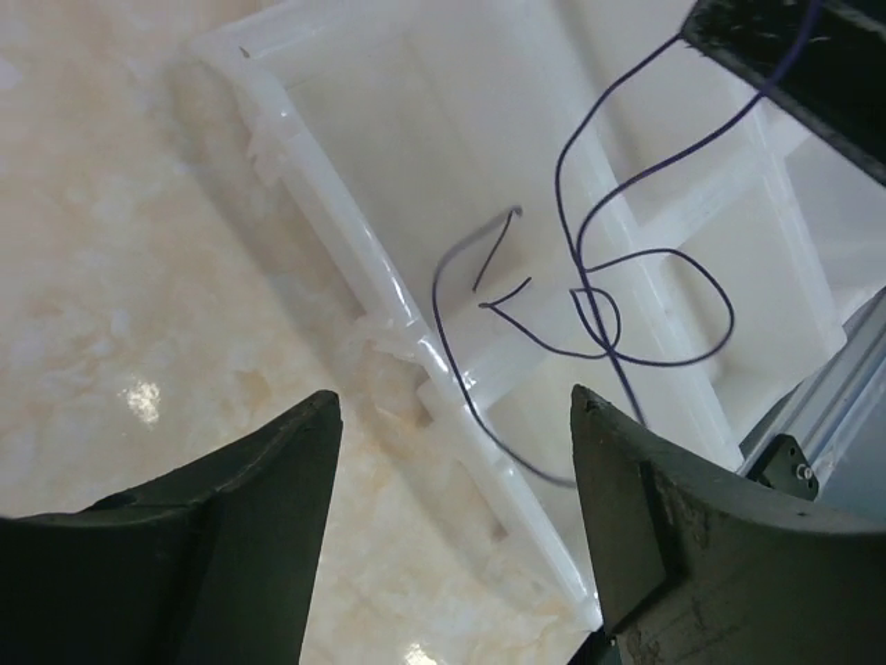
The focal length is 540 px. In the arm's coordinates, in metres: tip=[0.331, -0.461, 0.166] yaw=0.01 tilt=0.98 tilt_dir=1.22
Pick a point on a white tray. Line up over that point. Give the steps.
White tray: at (346, 193)
Going straight down, the gripper lands at: (326, 375)
Error right in the image: about -0.012 m (as if seen from straight overhead; perspective puts the point's pixel right of the landing spot)
Error up in the image: about 0.073 m
Image right, in the arm's axes = (cos(yaw), sin(yaw)) = (cos(0.01), sin(0.01)) = (1.000, 0.010)
Image up, in the arm's axes = (-sin(yaw), cos(yaw)) = (-0.010, 1.000)
Move = error right * image right + error up * image up = -0.012 * (1.000, 0.010) + 0.073 * (-0.010, 1.000) = (-0.013, 0.073) m
New position = tip + move = (0.331, -0.461) + (-0.013, 0.073) = (0.318, -0.388) m
Length of the move = sqrt((-0.013)^2 + 0.073^2) = 0.074 m
Already lined up (within 0.02 m)? 0.074 >= 0.02, so no
